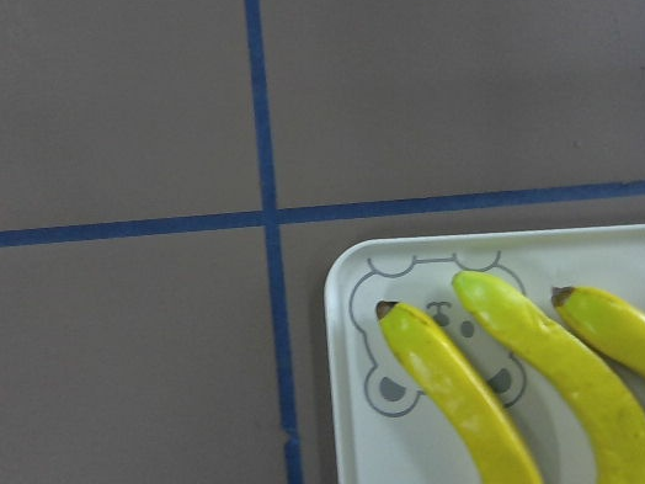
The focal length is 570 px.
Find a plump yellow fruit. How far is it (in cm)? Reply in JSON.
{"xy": [421, 345], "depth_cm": 33.1}
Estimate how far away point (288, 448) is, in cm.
35.4
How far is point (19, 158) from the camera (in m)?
0.367
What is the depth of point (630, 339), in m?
0.335
